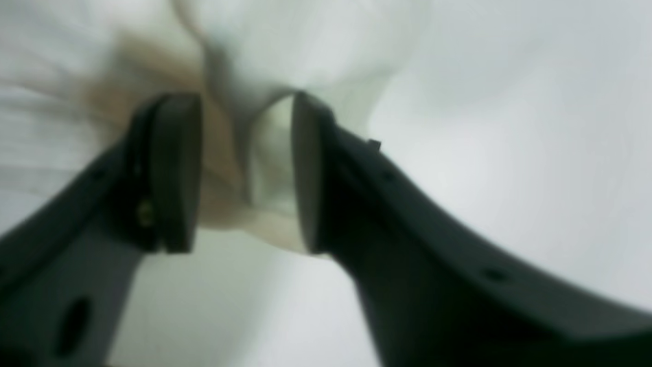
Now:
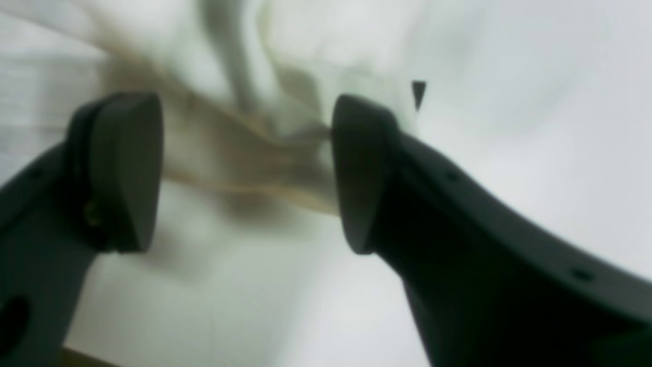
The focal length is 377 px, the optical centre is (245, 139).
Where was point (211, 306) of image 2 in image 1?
[149, 289]
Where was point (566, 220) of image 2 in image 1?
[461, 205]
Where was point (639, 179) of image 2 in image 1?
[520, 169]
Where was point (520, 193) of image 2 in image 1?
[422, 182]
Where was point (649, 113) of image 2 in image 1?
[528, 112]
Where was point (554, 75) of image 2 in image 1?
[449, 78]
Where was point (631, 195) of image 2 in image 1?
[514, 183]
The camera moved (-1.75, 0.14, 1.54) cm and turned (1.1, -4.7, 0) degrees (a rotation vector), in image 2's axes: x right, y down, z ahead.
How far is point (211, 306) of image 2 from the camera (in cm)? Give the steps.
In image 1: (149, 289)
Lens distortion: small
Corrected for the turn = (149, 289) rotated by (-1.1, 4.7, 0) degrees = (181, 295)
Parallax in x = 181 - 211 = -30 px
Pixels from centre = 181 - 245 = -64 px
Depth = (focal length * move right - pixels from centre * move ahead) / parallax = (377 * (-1.75) - (-64) * 1.54) / (-30) = (-659.75 - (-98.56)) / (-30) = -561.19 / (-30) = 18.7 cm
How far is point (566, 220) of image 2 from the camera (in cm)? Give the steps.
In image 1: (461, 205)
Lens distortion: small
Corrected for the turn = (461, 205) rotated by (-1.1, 4.7, 0) degrees = (505, 216)
Parallax in x = 505 - 566 = -61 px
Pixels from centre = 505 - 245 = 260 px
Depth = (focal length * move right - pixels from centre * move ahead) / parallax = (377 * (-1.75) - 260 * 1.54) / (-61) = (-659.75 - 400.4) / (-61) = -1060.15 / (-61) = 17.4 cm
